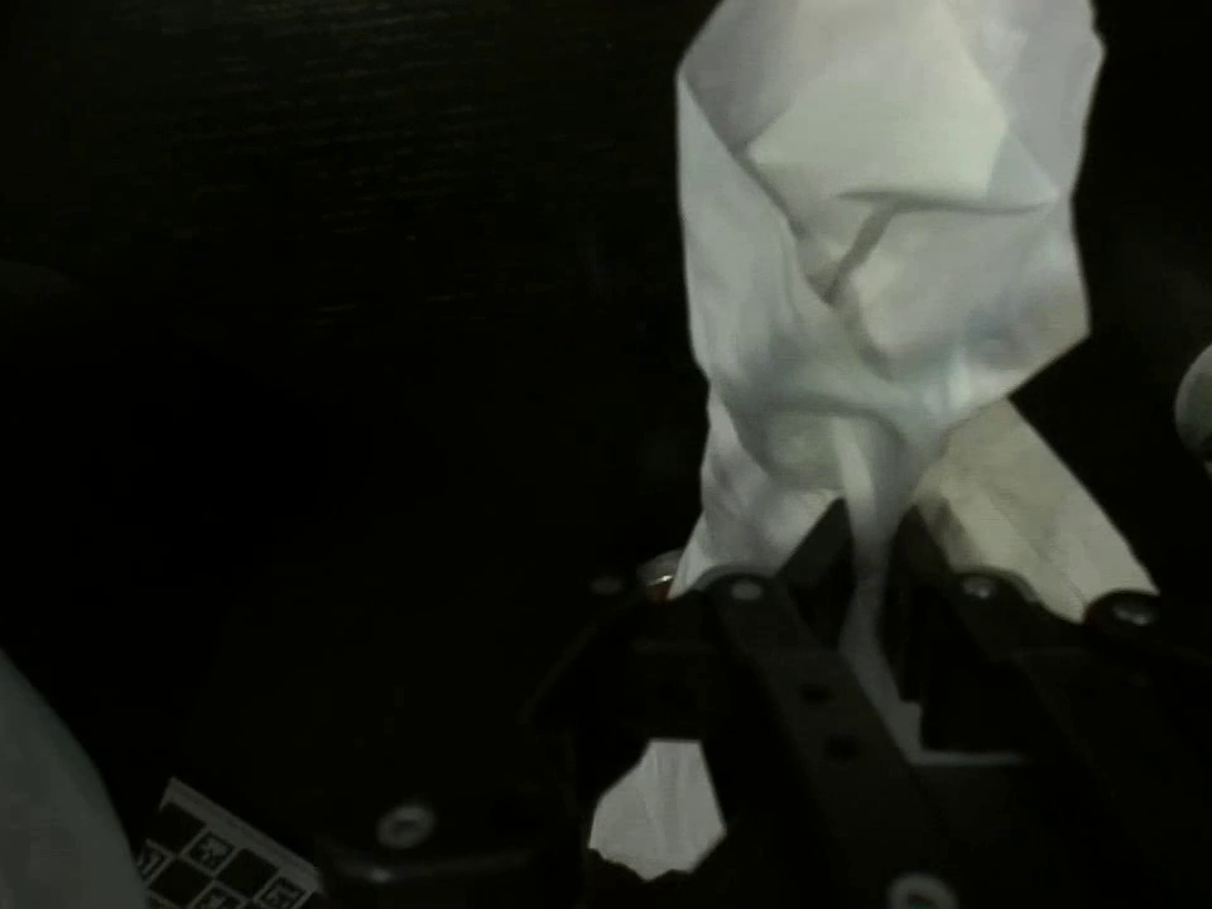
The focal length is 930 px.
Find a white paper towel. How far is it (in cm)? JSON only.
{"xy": [881, 115], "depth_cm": 12.8}
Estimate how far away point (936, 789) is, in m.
0.086
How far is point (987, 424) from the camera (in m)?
0.157
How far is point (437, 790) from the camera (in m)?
0.089
